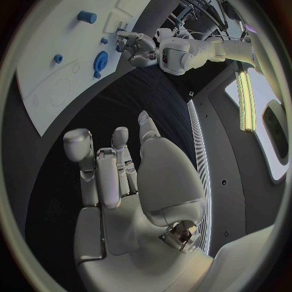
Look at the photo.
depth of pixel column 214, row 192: 98.0 centimetres
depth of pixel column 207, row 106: 173.0 centimetres
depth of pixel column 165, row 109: 147.4 centimetres
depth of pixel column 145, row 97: 124.4 centimetres
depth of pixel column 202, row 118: 179.7 centimetres
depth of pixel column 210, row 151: 132.5 centimetres
